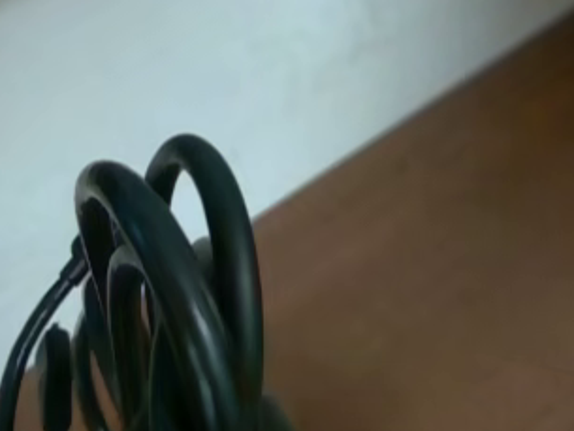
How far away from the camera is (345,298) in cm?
65.0

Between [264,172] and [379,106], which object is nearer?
[264,172]

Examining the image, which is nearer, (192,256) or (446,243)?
(192,256)

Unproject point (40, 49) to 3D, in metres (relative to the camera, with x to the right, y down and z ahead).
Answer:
(-0.222, -0.149, 0.527)

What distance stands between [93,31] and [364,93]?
1.196 ft

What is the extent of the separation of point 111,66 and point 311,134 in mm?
279

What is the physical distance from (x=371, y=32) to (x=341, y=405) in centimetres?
43.8

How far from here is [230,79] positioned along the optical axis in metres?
0.66

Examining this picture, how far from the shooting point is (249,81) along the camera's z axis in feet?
2.21

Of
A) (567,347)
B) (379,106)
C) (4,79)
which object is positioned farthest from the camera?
(379,106)

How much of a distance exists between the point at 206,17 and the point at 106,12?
0.10 meters

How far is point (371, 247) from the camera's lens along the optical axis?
695mm

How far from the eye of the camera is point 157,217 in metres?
0.08

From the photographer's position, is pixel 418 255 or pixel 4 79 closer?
pixel 4 79

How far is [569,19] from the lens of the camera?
946mm

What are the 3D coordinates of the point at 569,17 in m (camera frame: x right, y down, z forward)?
(0.416, -0.294, 0.946)

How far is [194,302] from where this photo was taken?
3.03 inches

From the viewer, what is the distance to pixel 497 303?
1.983 feet

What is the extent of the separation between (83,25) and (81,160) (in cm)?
13.4

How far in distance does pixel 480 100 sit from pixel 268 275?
38.8 centimetres

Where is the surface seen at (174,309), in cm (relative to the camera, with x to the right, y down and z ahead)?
(-1.4, 1.2, 7.7)

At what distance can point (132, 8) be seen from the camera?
0.56 metres

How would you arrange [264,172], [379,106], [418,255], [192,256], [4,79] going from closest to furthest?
[192,256] < [4,79] < [418,255] < [264,172] < [379,106]
